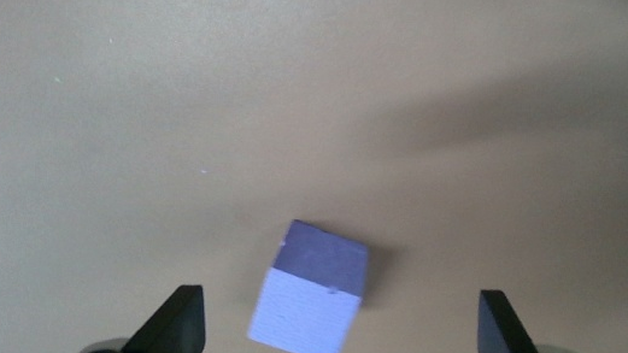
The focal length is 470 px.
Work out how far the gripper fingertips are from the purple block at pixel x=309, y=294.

12.7 cm

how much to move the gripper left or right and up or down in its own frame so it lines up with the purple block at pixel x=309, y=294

2.8 cm to the left, 4.3 cm down

